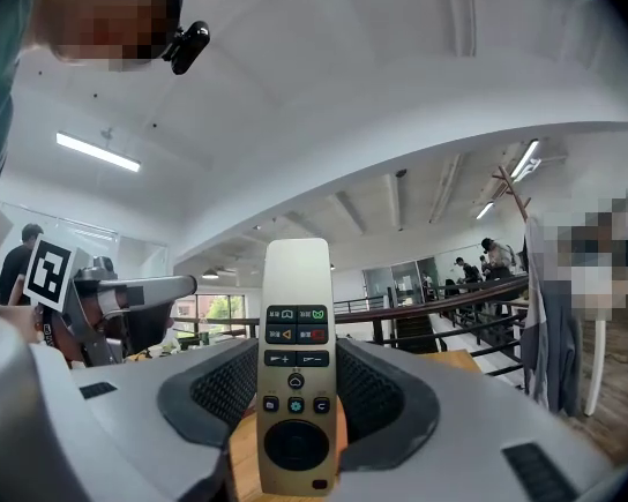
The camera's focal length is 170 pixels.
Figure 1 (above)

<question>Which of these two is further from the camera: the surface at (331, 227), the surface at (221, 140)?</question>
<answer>The surface at (331, 227)</answer>
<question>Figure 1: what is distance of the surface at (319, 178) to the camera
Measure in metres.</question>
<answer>Roughly 1.64 metres</answer>
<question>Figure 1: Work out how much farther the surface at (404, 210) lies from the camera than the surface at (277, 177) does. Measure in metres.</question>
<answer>Roughly 3.10 metres</answer>
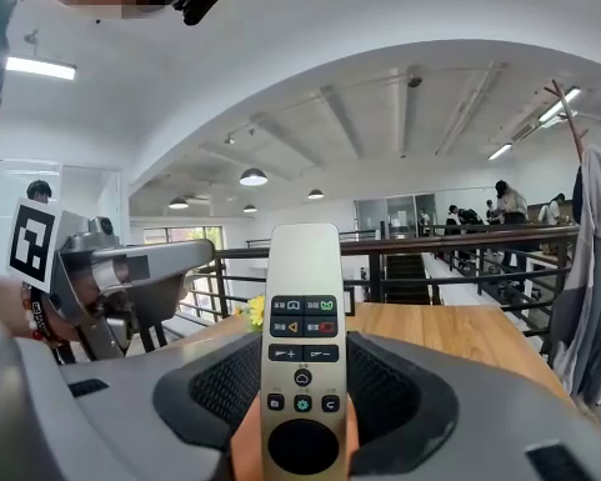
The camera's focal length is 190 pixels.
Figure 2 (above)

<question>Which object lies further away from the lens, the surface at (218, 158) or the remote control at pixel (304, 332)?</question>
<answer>The surface at (218, 158)</answer>
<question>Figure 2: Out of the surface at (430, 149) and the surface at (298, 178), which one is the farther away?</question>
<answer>The surface at (298, 178)</answer>
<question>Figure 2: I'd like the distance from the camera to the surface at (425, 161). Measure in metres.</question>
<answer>Roughly 4.90 metres</answer>
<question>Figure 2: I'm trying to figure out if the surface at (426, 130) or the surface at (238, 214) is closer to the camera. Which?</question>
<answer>The surface at (426, 130)</answer>
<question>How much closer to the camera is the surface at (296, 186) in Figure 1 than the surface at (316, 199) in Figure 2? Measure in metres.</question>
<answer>4.81 metres</answer>
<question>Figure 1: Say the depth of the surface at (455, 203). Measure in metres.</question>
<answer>Roughly 4.43 metres</answer>
